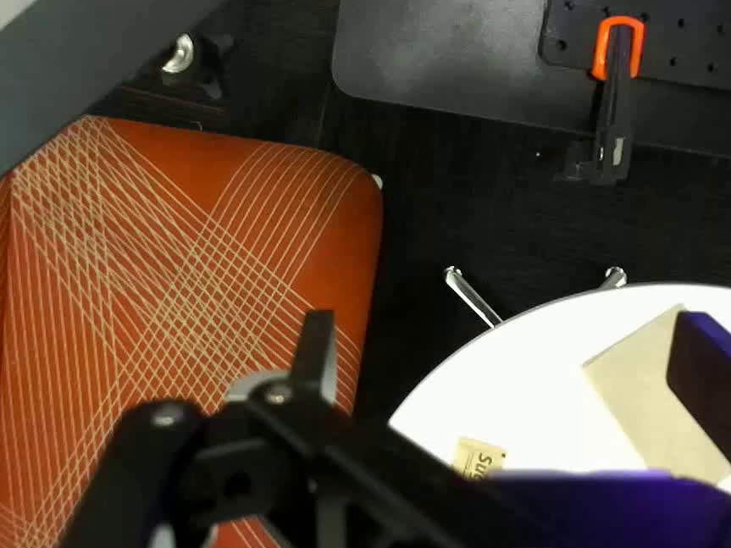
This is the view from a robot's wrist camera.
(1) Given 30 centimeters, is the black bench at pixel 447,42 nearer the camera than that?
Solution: no
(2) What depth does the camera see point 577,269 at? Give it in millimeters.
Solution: 1243 millimeters
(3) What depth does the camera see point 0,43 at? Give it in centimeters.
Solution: 20 centimeters
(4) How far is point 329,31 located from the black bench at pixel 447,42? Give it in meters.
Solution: 0.85 meters
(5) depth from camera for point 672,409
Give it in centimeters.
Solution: 55 centimeters
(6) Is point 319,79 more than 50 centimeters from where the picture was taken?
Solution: yes
